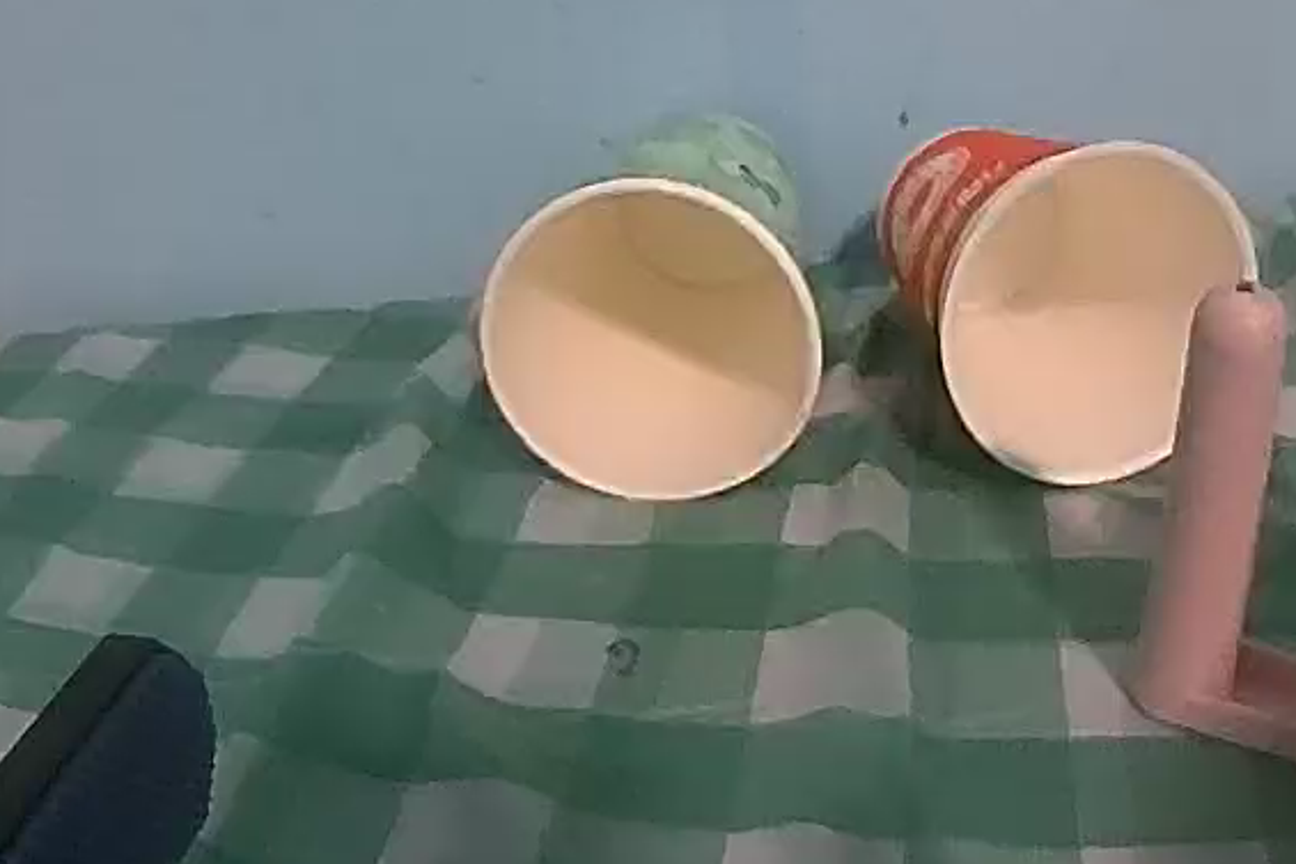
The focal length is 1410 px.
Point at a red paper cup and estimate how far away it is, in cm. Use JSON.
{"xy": [1056, 266], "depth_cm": 38.5}
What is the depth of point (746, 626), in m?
0.314
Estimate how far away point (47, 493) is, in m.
0.377
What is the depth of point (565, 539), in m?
0.352
